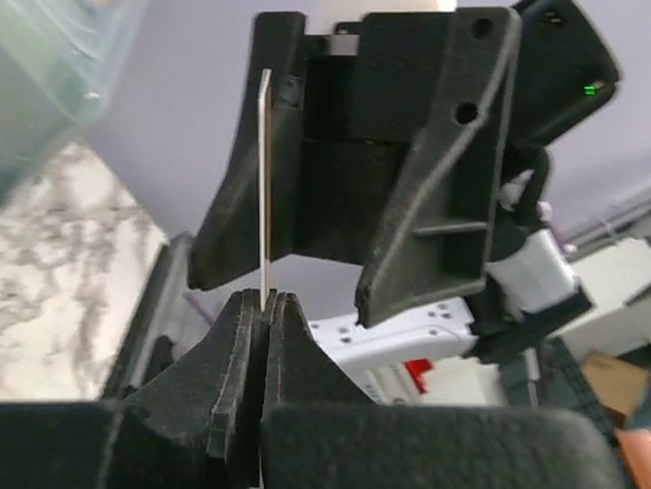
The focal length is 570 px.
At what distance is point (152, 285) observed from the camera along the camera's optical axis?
2.241 feet

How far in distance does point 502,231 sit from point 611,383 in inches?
92.21

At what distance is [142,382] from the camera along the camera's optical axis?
0.573 metres

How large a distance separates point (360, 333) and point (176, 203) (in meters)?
0.378

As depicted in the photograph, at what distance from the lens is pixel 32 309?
48.8cm

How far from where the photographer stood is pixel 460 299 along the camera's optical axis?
1.921 feet

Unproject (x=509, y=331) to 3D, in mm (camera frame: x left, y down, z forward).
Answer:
(-176, 83, 556)

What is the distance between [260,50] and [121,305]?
451 mm

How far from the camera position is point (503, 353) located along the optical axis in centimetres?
56.4

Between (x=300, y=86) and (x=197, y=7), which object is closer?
(x=300, y=86)

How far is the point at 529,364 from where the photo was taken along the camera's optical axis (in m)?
0.681

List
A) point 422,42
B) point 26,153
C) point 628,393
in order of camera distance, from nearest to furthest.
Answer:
1. point 422,42
2. point 26,153
3. point 628,393

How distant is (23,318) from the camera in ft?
1.551

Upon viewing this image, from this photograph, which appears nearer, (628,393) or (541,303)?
(541,303)

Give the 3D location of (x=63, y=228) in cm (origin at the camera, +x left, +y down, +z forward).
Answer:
(27.5, -1.7, 57.8)

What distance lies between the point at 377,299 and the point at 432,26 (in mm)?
112

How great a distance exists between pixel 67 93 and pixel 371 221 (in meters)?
0.202

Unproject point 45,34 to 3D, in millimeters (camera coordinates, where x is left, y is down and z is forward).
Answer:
(154, -116, 301)

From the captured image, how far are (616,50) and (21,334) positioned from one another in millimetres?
730

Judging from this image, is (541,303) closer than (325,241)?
No

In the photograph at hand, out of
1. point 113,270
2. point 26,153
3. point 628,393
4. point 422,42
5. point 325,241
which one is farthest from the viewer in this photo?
point 628,393

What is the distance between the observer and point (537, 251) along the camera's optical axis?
45.4 cm

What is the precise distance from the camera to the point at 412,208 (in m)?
0.171
